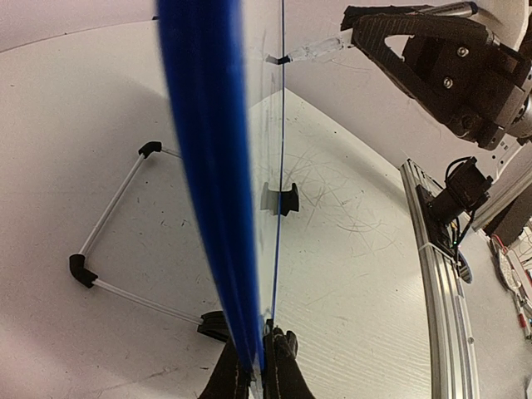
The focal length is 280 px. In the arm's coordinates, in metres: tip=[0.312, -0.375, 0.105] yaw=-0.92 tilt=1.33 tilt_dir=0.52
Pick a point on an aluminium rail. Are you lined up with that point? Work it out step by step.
Aluminium rail: pixel (441, 283)
Where the gripper would land, going straight down: (190, 379)
Offset right in the picture ≈ 0.379 m
Offset up in the picture ≈ 0.154 m
Picture right, in the arm's axes = (cos(yaw), sin(yaw)) = (cos(-0.92), sin(-0.92)) = (0.606, -0.796)
Picture up, in the arm's axes = (-sin(yaw), cos(yaw)) = (0.796, 0.606)
Move = offset right · picture right + offset up · picture up = 0.379 · (0.606, -0.796) + 0.154 · (0.796, 0.606) = (0.352, -0.208) m
Target = tip + move = (0.312, -0.375) + (0.352, -0.208) = (0.664, -0.583) m
Distance to move = √(0.352² + (-0.208)²) = 0.409 m
Lined up (within 0.02 m)? 0.409 ≥ 0.02, so no
